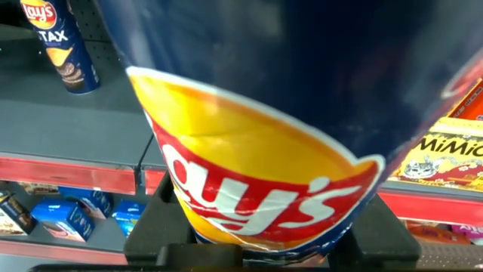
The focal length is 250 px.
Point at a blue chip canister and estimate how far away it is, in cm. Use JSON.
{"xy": [49, 13], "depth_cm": 42.9}
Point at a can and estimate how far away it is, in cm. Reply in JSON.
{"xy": [294, 90], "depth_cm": 3.8}
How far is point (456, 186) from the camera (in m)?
0.371
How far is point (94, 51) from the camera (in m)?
0.566
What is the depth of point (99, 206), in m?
0.671
